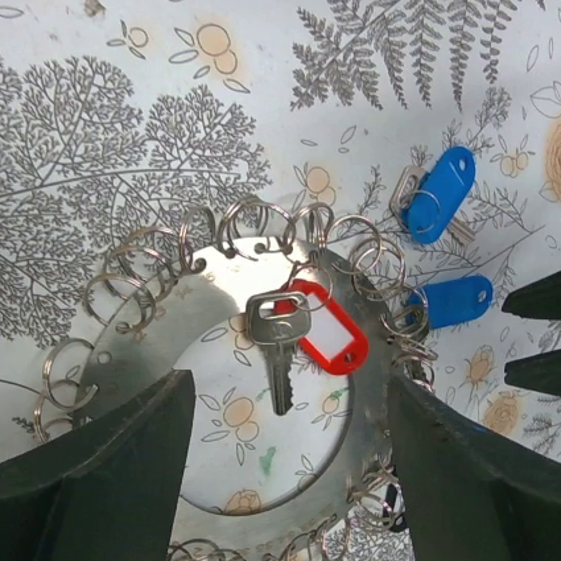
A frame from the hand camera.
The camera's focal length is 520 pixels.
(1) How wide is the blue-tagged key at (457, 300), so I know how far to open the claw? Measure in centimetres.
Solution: approximately 2.0 cm
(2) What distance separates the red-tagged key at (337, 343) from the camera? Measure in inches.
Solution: approximately 8.3 in
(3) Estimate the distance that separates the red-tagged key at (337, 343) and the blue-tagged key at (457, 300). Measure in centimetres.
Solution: approximately 6.8 cm
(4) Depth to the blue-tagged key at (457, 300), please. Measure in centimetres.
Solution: approximately 24.1 cm
